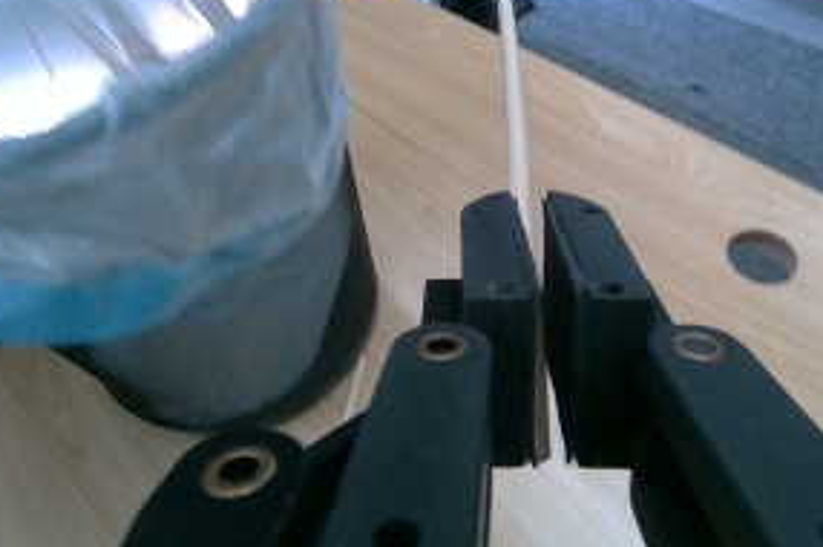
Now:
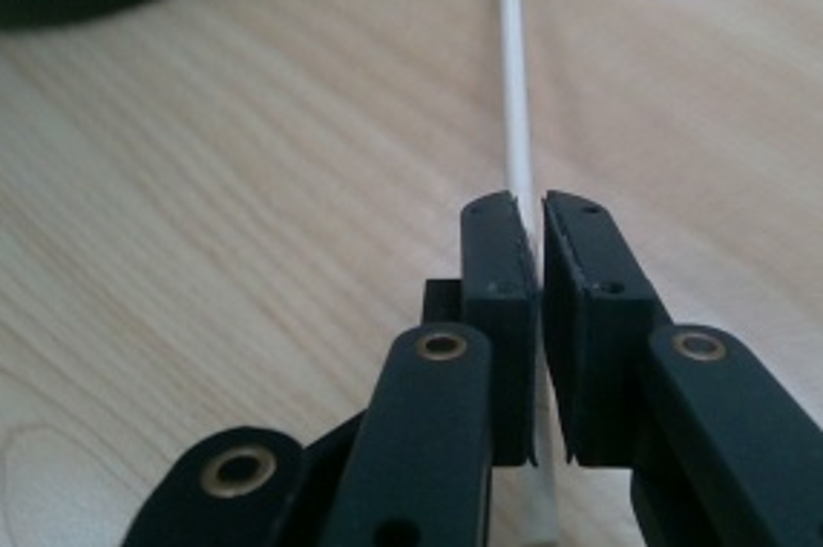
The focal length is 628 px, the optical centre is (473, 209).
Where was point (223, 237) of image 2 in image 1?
out of view
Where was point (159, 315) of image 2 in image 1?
out of view
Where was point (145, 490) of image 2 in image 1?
out of view
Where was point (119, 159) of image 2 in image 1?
hidden
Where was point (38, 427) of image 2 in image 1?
out of view
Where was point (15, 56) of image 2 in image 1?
hidden
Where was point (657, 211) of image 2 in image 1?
out of view
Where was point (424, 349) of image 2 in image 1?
on the gripper
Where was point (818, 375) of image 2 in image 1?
out of view
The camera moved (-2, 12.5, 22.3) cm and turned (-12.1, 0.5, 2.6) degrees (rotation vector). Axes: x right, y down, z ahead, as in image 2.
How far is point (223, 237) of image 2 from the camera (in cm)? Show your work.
Same point in image 1: out of view, so can't triangulate
Estimated depth ≈ 16.1 cm
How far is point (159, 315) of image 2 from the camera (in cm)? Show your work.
Same point in image 1: out of view, so can't triangulate
Estimated depth ≈ 15.3 cm
